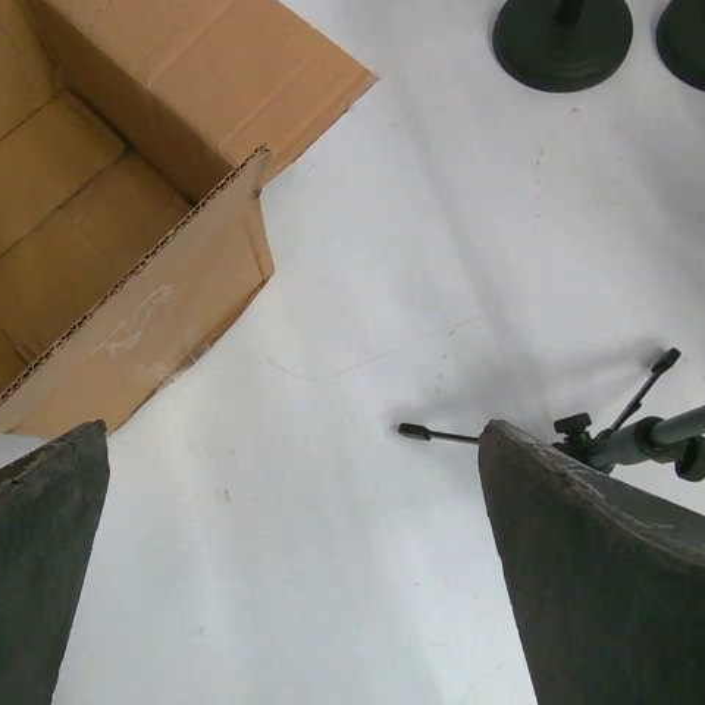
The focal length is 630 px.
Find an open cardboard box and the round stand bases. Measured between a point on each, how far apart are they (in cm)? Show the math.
Open cardboard box: at (9, 206), depth ≈ 54.3 cm
Round stand bases: at (563, 30), depth ≈ 51.1 cm
Offset in the image plane ≈ 48.5 cm
Depth offset = 54.3 - 51.1 = 3.2 cm
Straight-line distance = sqrt(offset in the image plane^2 + depth offset^2) = sqrt(48.5^2 + 3.2^2) = 48.6 cm
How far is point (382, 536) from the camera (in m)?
0.438
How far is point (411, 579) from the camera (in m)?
0.428
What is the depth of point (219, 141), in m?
0.397
